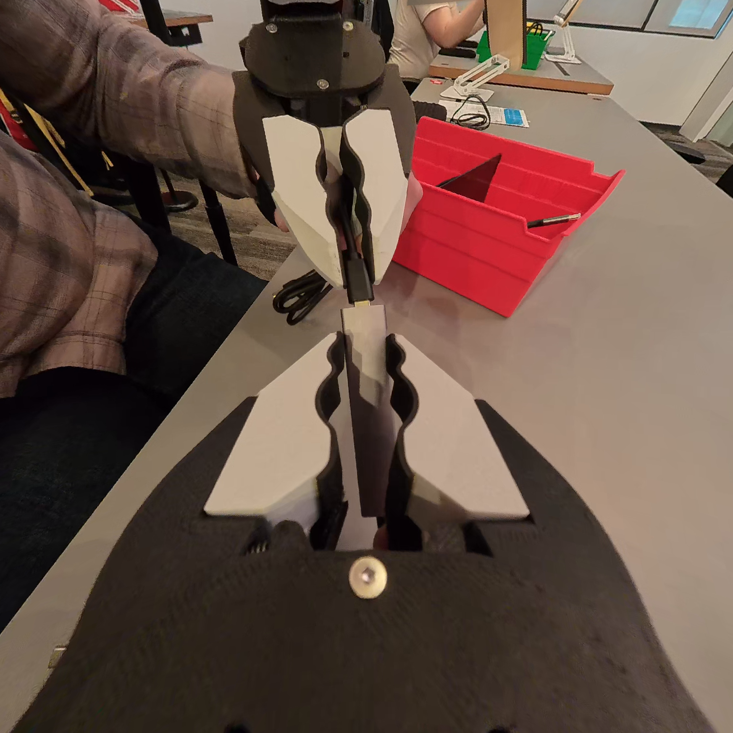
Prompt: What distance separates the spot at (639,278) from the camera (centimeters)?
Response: 39.9 centimeters, roughly.

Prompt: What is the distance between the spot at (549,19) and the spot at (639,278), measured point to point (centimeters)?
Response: 482.9 centimeters

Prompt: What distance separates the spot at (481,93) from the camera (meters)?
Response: I'd say 1.152 meters.

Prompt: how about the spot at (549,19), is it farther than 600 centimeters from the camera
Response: no

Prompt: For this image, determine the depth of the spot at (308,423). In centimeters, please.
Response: The spot at (308,423) sits about 8.4 centimeters away.

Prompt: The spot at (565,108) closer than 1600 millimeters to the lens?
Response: yes

